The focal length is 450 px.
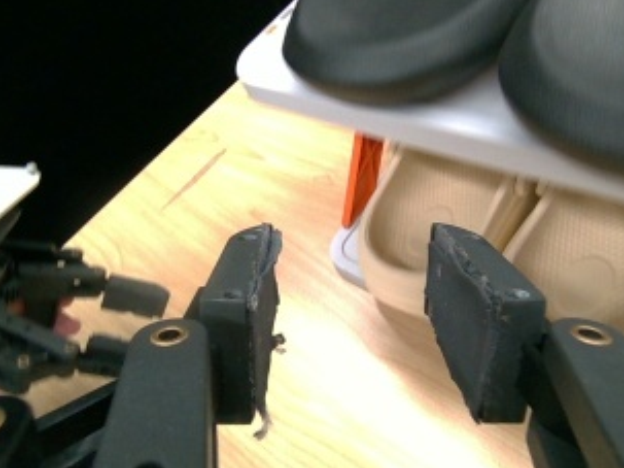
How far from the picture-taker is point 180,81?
1206 mm

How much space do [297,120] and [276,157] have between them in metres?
0.051

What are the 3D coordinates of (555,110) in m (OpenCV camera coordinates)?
(0.075, -0.038, 0.138)

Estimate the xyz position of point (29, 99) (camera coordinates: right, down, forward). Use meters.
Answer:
(-0.592, -0.281, 0.940)

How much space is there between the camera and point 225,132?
0.476m

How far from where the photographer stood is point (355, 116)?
0.173 metres

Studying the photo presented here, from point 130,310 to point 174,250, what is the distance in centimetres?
10.7

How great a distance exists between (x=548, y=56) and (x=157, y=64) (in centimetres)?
115.9

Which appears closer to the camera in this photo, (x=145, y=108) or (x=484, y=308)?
(x=484, y=308)

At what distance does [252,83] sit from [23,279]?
182 mm

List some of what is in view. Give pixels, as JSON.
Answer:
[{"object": "ribbed beige sandals", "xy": [456, 223]}]

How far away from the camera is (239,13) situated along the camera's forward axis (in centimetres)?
127.6

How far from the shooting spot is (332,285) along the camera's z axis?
32.6 cm

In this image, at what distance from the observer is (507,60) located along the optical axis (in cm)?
15.8

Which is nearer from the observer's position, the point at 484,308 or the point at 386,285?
the point at 484,308

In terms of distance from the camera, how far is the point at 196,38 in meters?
1.196

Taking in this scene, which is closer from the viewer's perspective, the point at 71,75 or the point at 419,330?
the point at 419,330

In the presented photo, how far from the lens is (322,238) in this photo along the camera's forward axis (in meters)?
0.355
